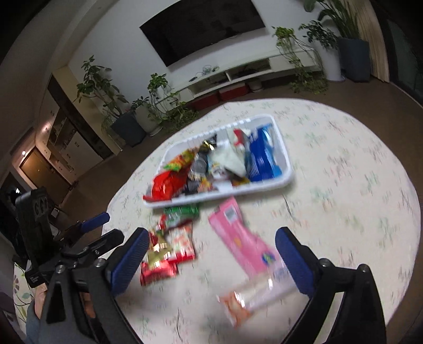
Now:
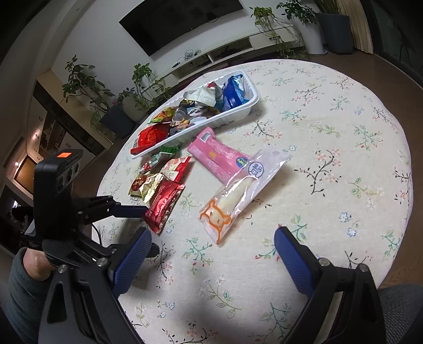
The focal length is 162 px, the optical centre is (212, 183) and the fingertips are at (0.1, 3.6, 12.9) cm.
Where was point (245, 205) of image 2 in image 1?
[265, 302]
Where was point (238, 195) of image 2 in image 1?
[259, 293]
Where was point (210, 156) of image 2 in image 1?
[235, 242]
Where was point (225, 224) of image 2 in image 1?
[243, 315]
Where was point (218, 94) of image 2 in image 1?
[247, 156]
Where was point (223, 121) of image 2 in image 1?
[249, 192]
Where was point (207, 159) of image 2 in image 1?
[231, 244]
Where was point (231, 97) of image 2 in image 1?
[259, 156]
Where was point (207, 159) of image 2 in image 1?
[232, 244]
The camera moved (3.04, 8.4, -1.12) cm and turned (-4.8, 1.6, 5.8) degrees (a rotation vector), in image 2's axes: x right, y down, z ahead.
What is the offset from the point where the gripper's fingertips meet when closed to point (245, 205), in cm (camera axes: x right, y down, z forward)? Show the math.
Same point in image 1: (265, 302)
Lens distortion: too large to triangulate
Estimated depth ≈ 14.6 cm
Right of the camera = (x - centre x) · depth / focal length = (245 - 212) · 14.6 / 162 = 3.0 cm
Down from the camera = (y - centre y) · depth / focal length = (205 - 183) · 14.6 / 162 = 2.0 cm
From the fingertips = (right, down, depth) - fingertips = (3.0, 2.0, 14.6) - (0.1, 3.6, 12.9) = (2.9, -1.6, 1.7) cm
Between the fingers? no
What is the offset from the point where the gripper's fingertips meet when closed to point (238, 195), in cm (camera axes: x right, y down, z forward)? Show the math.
Same point in image 1: (259, 293)
Lens distortion: too large to triangulate
Estimated depth ≈ 15.0 cm
Right of the camera = (x - centre x) · depth / focal length = (238 - 212) · 15.0 / 162 = 2.4 cm
Down from the camera = (y - centre y) · depth / focal length = (195 - 183) · 15.0 / 162 = 1.1 cm
From the fingertips = (right, down, depth) - fingertips = (2.4, 1.1, 15.0) - (0.1, 3.6, 12.9) = (2.3, -2.5, 2.1) cm
Between the fingers? no
